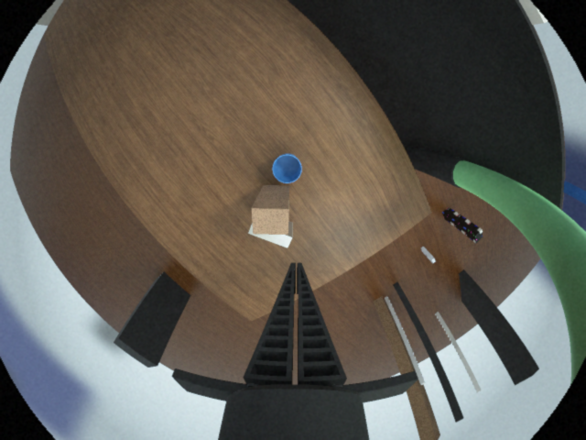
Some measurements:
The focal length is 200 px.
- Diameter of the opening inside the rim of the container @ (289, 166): 5.8 centimeters
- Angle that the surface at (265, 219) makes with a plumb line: 90 degrees
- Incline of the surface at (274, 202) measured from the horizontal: 90 degrees
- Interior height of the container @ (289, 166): 5.0 centimeters
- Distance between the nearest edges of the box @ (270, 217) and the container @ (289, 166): 1.9 centimeters
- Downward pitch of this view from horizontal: 65 degrees
